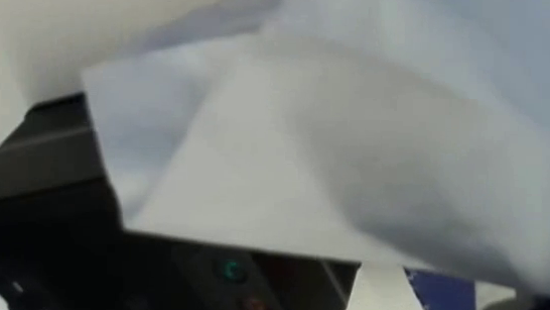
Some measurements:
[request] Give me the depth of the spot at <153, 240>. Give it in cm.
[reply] Roughly 27.6 centimetres.
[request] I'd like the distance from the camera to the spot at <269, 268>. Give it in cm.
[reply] It's about 27.6 centimetres away.
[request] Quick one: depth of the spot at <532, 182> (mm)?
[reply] The spot at <532, 182> sits about 131 millimetres away.
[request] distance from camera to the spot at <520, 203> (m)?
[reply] I'd estimate 0.132 metres.
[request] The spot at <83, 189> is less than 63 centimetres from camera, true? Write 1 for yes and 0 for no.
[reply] 1
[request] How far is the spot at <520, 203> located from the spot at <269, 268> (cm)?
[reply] I get 15.5 centimetres.
